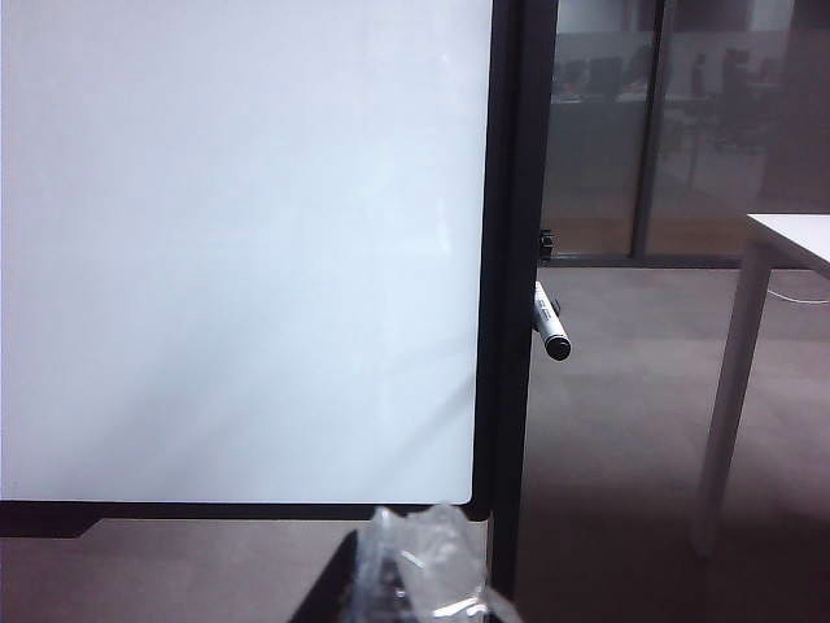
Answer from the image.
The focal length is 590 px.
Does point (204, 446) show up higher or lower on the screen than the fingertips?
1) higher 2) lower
1
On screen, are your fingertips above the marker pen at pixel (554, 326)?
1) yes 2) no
2
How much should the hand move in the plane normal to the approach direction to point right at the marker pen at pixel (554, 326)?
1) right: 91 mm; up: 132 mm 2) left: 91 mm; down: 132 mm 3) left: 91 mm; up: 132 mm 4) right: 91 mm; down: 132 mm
4
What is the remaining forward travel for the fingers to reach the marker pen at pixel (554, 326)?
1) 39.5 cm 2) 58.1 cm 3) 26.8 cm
3
